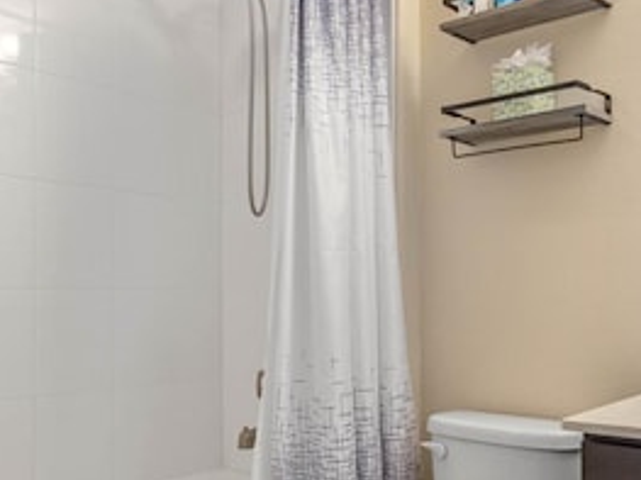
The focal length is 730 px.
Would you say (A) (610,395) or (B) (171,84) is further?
(B) (171,84)

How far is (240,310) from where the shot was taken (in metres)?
2.55

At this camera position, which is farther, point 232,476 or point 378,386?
point 232,476

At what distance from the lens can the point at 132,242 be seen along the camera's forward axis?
2.41 metres

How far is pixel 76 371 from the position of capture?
7.40 ft

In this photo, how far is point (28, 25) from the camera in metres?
2.25

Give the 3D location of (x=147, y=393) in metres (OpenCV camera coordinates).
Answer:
(-0.54, 0.50, 2.40)

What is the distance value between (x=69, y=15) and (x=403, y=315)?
1.33 meters

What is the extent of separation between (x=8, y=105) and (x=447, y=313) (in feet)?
4.39

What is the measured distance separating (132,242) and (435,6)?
118 cm

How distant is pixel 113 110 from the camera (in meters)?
2.41

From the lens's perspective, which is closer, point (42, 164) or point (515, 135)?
point (515, 135)

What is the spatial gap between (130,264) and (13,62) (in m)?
0.65

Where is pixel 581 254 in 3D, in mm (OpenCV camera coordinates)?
(647, 36, 1727)

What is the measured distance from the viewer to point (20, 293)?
2171 mm

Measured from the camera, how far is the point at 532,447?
1.52 meters

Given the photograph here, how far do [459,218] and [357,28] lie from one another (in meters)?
0.57

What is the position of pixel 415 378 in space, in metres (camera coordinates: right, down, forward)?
(0.28, 0.40, 2.06)

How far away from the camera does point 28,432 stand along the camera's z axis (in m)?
2.15

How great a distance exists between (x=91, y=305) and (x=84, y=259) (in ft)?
0.46

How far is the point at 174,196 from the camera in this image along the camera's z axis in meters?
2.52
